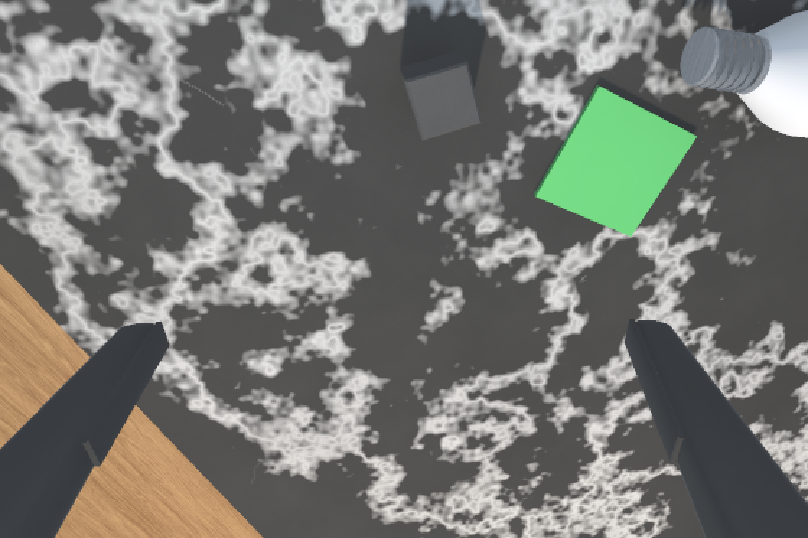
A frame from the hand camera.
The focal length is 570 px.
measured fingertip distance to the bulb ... 0.212 meters
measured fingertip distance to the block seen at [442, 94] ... 0.139 meters
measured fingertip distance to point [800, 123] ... 0.218 meters
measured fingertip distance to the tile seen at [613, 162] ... 0.203 meters
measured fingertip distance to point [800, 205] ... 0.296 meters
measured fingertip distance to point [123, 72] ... 0.194 meters
